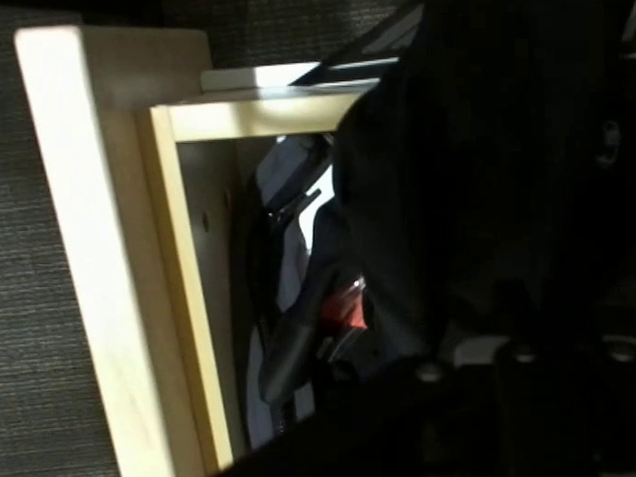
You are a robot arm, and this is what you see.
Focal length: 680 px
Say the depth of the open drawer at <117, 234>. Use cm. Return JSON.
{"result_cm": 22.5}
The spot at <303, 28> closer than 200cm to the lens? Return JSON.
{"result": true}
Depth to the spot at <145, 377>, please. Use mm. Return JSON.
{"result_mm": 237}
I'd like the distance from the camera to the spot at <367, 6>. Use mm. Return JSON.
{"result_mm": 830}
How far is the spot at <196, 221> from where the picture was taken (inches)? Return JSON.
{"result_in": 10.1}
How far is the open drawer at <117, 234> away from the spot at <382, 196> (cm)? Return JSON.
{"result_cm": 8.5}
